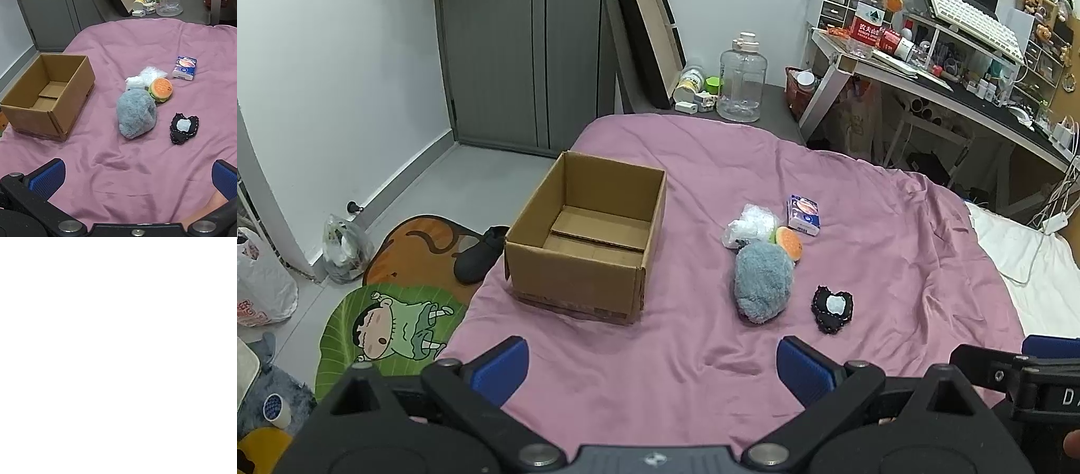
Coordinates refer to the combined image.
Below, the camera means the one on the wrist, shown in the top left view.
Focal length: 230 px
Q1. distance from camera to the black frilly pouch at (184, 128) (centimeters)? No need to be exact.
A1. 42

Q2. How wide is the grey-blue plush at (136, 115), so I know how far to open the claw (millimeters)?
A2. 78

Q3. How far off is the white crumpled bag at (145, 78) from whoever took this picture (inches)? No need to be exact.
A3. 21

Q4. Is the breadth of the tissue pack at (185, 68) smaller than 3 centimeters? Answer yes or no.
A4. no

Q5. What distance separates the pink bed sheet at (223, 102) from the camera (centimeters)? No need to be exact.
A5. 47

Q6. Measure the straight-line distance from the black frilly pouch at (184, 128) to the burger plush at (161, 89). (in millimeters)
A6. 108

